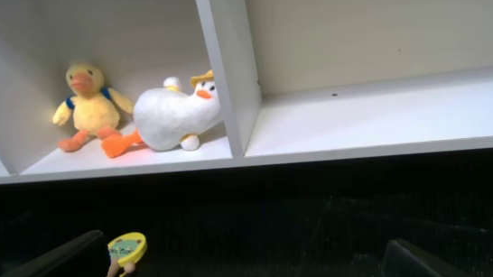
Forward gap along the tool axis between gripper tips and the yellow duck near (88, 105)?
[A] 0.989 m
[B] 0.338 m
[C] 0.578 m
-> B
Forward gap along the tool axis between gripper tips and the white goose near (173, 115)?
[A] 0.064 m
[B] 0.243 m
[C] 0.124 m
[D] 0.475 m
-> B
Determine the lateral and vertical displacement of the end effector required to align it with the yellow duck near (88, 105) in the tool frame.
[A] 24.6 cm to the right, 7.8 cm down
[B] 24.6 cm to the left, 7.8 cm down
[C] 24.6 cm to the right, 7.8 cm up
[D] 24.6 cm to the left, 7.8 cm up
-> B
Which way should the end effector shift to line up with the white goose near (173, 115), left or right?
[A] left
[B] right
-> A
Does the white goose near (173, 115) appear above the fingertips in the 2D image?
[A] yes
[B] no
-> A
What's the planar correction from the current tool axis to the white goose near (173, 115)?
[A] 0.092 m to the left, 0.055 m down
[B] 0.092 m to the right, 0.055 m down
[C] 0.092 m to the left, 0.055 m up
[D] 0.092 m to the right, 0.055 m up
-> A
